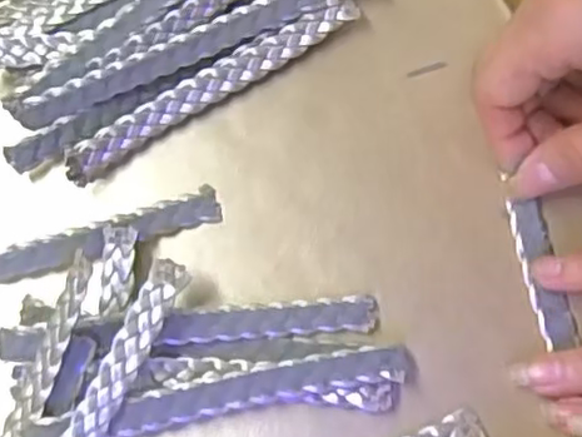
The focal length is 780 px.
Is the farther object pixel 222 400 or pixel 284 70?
pixel 284 70

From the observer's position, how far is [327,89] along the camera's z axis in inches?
12.75

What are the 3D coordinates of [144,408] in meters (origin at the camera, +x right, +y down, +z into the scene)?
(-0.051, 0.065, 0.276)

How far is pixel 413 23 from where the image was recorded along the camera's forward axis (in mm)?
332

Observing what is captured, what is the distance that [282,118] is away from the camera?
0.320 m

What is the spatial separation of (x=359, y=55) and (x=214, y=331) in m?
0.129

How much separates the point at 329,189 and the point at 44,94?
12.2cm

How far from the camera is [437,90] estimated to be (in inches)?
12.71

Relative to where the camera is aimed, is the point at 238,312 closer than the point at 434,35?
Yes

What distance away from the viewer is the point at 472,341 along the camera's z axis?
29.9cm

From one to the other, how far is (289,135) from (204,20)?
5.9cm

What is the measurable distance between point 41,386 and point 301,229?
111 millimetres

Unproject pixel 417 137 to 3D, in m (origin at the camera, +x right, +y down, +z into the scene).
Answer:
(0.051, -0.033, 0.318)

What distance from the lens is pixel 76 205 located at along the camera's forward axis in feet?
1.054

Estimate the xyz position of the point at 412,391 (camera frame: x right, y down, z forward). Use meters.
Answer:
(0.043, 0.061, 0.292)

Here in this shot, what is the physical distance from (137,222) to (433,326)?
11.9 cm

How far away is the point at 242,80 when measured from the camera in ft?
1.045

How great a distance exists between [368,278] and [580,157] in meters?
0.089

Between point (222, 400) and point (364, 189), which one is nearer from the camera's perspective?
point (222, 400)

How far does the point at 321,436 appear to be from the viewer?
28.8 centimetres

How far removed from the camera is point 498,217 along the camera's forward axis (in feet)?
1.017
